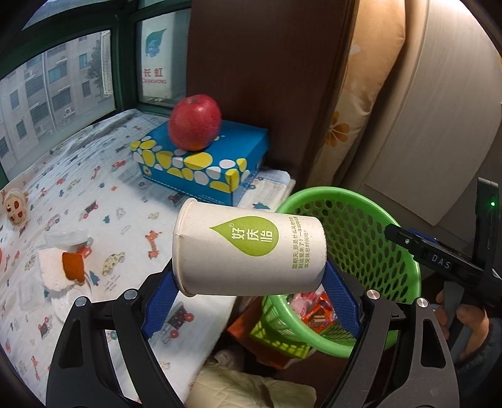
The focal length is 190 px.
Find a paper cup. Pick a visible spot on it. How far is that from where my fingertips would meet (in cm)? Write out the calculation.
Where the fingertips would meet: pixel (252, 253), depth ~ 13.1 cm
Paper cup: pixel (225, 249), depth ~ 9.5 cm
Ahead = object depth - fingertip depth = 9.5 - 13.1 = -3.6 cm
Right of the fingertips ~ -1.3 cm
Down from the fingertips ~ -1.1 cm
Straight-line distance = sqrt(ahead**2 + right**2 + down**2) = sqrt((-3.6)**2 + (-1.3)**2 + (-1.1)**2) = 4.0 cm
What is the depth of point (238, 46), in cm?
26.7
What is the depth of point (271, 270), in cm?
9.8
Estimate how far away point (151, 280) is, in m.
0.082
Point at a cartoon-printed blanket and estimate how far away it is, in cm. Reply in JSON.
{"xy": [88, 183], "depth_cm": 33.4}
